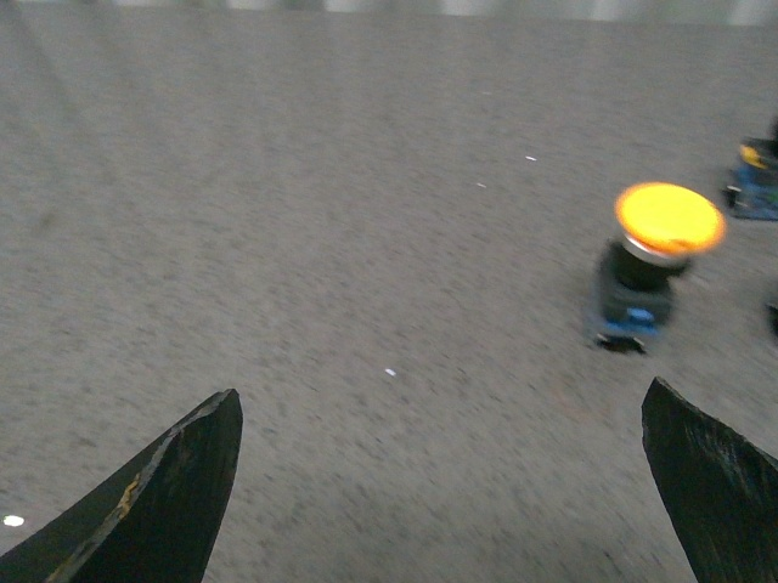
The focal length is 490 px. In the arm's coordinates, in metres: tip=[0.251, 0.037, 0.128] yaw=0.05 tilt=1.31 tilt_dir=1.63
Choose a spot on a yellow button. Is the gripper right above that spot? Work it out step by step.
Yellow button: pixel (669, 218)
Where the gripper would land: (423, 568)
Gap right in the picture ~ 0.107 m
Gap up in the picture ~ 0.108 m
Picture right, in the arm's axes = (cos(yaw), sin(yaw)) = (cos(0.05), sin(0.05)) = (0.999, 0.050)
Picture up, in the arm's axes = (-sin(yaw), cos(yaw)) = (-0.050, 0.999)
Move = gap right * picture right + gap up * picture up = 0.107 * (0.999, 0.050) + 0.108 * (-0.050, 0.999) = (0.101, 0.113) m
New position = tip + move = (0.251, 0.037) + (0.101, 0.113) = (0.352, 0.150) m
Length of the move = sqrt(0.101**2 + 0.113**2) = 0.152 m
Lined up (within 0.02 m)? 0.152 >= 0.02, so no
